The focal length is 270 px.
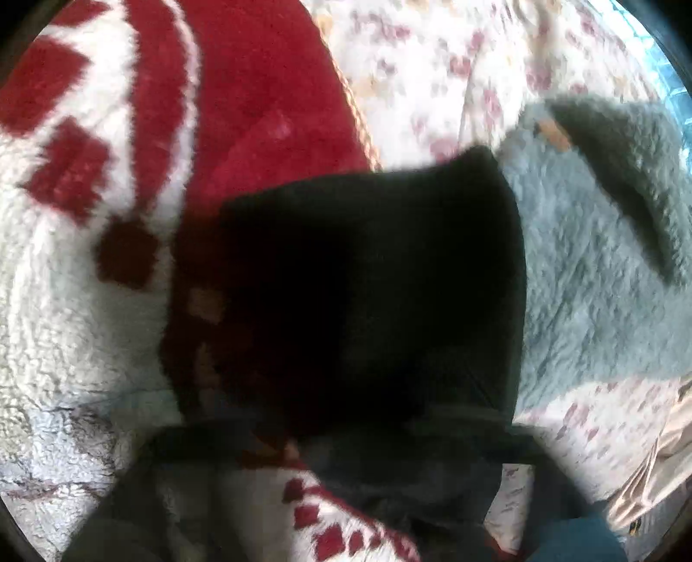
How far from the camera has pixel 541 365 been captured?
0.122 meters

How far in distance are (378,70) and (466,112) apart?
0.174ft

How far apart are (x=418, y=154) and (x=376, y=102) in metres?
0.034

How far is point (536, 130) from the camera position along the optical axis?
0.352ft

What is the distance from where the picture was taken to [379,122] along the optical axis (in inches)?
4.29

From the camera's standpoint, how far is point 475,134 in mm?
113

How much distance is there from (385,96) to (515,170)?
0.079m

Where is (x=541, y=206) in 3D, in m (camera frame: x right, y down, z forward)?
(0.106, -0.044, 0.108)

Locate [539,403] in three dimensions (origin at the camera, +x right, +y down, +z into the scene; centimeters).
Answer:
(13.1, 7.6, 12.9)

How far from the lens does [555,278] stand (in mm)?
112

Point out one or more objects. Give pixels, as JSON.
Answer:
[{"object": "grey-green fleece", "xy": [597, 260]}, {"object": "black pants", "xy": [355, 285]}]

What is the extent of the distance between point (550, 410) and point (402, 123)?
25.6 cm

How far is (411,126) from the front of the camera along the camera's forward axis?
113 millimetres

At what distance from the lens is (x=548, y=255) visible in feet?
0.366

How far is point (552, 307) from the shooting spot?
0.115 m
